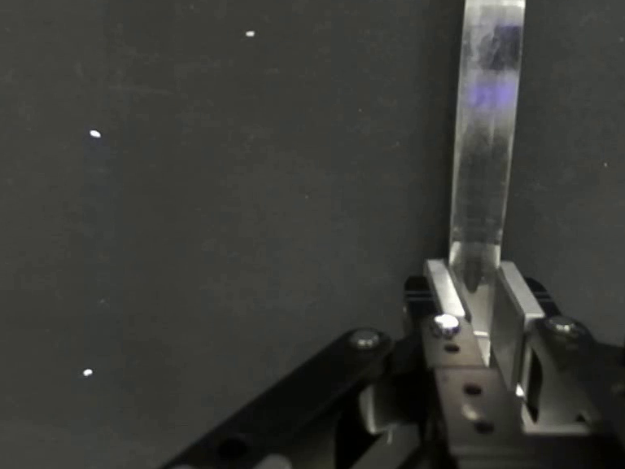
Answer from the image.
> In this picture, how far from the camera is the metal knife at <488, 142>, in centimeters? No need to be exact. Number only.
15
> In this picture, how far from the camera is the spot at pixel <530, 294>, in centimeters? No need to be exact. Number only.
14
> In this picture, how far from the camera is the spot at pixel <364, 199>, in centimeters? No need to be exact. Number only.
18
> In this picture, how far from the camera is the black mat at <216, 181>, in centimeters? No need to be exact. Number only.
19
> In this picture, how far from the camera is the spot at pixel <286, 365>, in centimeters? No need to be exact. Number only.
20
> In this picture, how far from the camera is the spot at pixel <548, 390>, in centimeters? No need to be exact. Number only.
12
